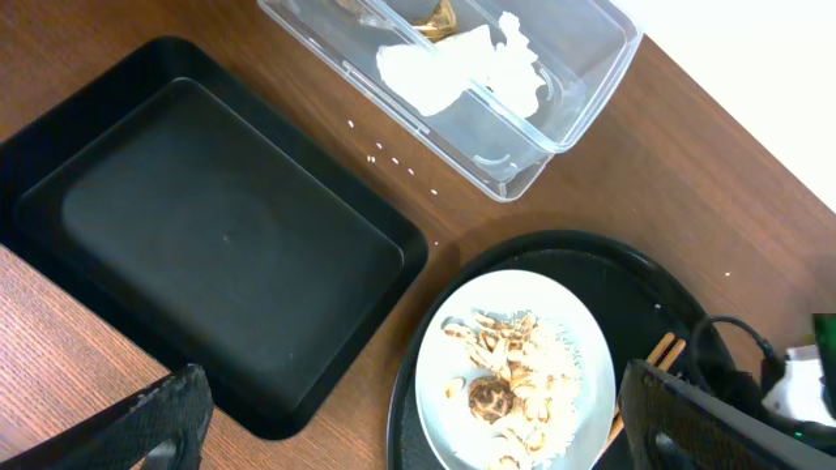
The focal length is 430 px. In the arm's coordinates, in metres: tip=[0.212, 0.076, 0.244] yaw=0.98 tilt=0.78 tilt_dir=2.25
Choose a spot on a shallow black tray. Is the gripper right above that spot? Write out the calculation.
Shallow black tray: at (224, 248)
Going straight down, the gripper lands at: (323, 363)
Offset right in the image ~ -0.083 m
Offset up in the image ~ 0.085 m
Image right, in the arm's axes = (cos(yaw), sin(yaw)) = (cos(0.98), sin(0.98)) = (0.557, 0.830)
Image up, in the arm's axes = (-sin(yaw), cos(yaw)) = (-0.830, 0.557)
Move = offset right * image right + offset up * image up = -0.083 * (0.557, 0.830) + 0.085 * (-0.830, 0.557) = (-0.117, -0.022) m
New position = tip + move = (0.212, 0.076) + (-0.117, -0.022) = (0.095, 0.054) m
Distance to move = sqrt((-0.117)**2 + (-0.022)**2) = 0.119 m
Lined up (within 0.02 m)? 0.119 >= 0.02, so no
